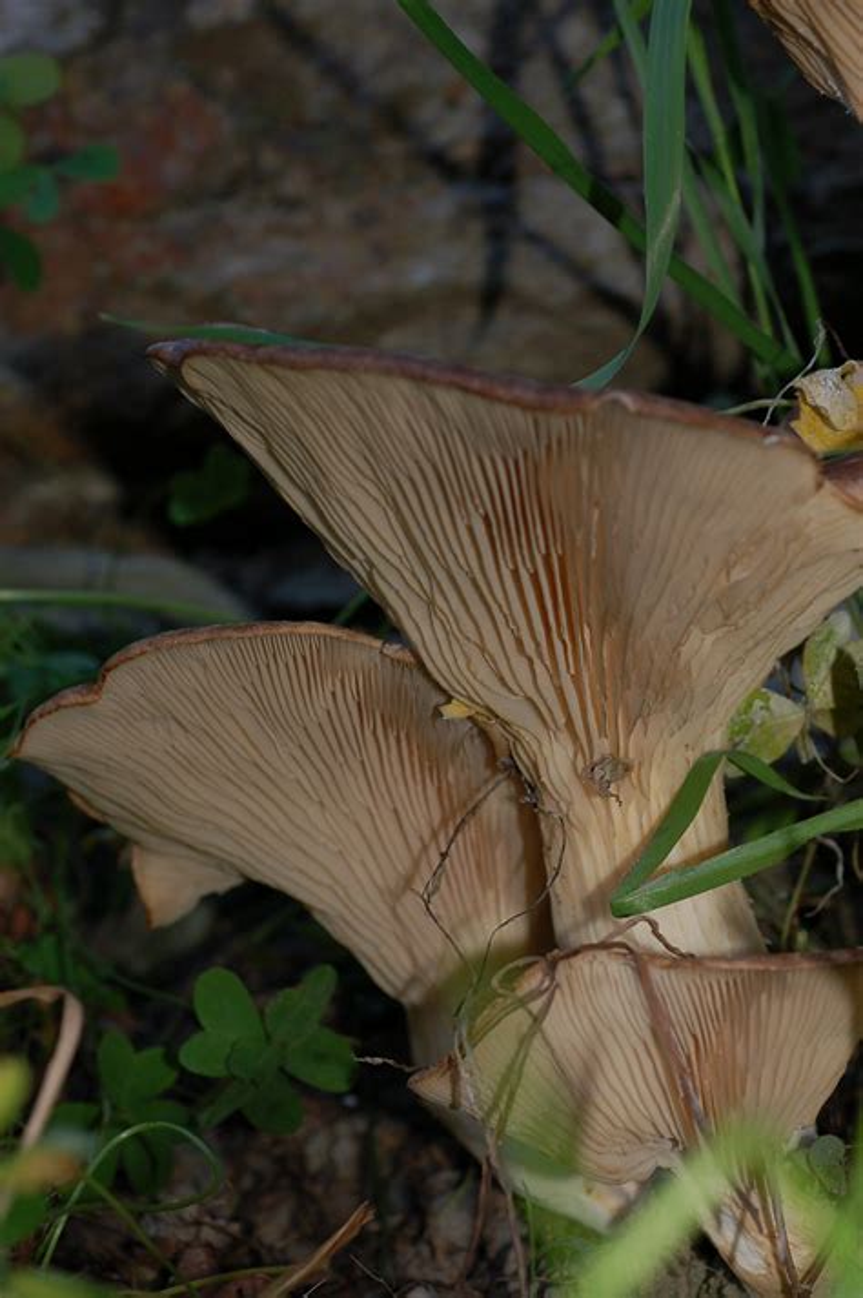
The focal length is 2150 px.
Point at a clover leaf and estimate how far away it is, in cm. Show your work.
Position in the image: (264, 1049)
Edges: (181, 1049), (352, 1051)
Apparent size = sqrt((352 - 181)^2 + (1051 - 1049)^2) = 171 px
Physical size ≈ 2.5 cm
Depth = focal length * physical size / apparent size = 2150 * 2.5 / 171 = 31.4 cm
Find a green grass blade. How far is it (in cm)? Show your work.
Position in the image: (212, 332)
Edges: (99, 317), (334, 344)
Apparent size = sqrt((334 - 99)^2 + (344 - 317)^2) = 237 px
Physical size ≈ 2.9 cm
Depth = focal length * physical size / apparent size = 2150 * 2.9 / 237 = 26.3 cm
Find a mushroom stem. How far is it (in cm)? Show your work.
Position in the image: (616, 849)
Edges: (539, 787), (763, 947)
Apparent size = sqrt((763 - 539)^2 + (947 - 787)^2) = 275 px
Physical size ≈ 3.4 cm
Depth = focal length * physical size / apparent size = 2150 * 3.4 / 275 = 26.6 cm
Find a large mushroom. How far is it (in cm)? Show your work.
Position in the image: (319, 814)
Edges: (117, 656), (630, 1186)
Apparent size = sqrt((630 - 117)^2 + (1186 - 656)^2) = 738 px
Physical size ≈ 9.8 cm
Depth = focal length * physical size / apparent size = 2150 * 9.8 / 738 = 28.6 cm
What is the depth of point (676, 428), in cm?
21.7
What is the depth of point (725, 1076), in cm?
25.8
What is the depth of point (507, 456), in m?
0.227
